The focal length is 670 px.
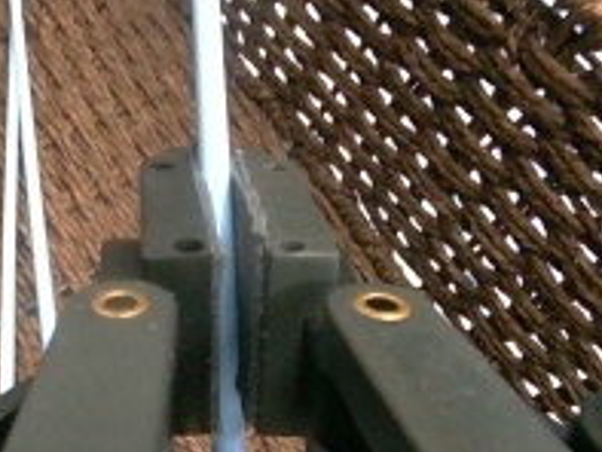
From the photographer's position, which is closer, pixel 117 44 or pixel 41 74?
pixel 41 74

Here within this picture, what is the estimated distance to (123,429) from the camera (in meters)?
0.06

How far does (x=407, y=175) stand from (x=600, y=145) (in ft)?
0.21

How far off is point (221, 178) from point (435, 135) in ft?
0.40

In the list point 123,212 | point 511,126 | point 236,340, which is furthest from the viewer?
point 123,212

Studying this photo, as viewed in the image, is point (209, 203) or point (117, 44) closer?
point (209, 203)

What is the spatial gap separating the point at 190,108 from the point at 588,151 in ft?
0.46

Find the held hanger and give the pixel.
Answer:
(209, 87)

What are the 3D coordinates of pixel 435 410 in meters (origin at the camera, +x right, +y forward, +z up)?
(0.013, 0.066, -0.018)

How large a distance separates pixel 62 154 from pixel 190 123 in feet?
0.17

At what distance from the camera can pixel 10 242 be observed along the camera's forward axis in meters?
0.20

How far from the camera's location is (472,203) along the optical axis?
0.721 feet

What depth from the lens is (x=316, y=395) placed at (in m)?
0.09

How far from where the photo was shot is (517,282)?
0.22 meters

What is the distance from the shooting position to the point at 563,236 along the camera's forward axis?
202 millimetres

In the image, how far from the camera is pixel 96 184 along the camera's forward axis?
0.23 meters

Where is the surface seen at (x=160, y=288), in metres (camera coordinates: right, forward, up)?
(-0.017, 0.080, -0.008)

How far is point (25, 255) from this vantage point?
206 millimetres
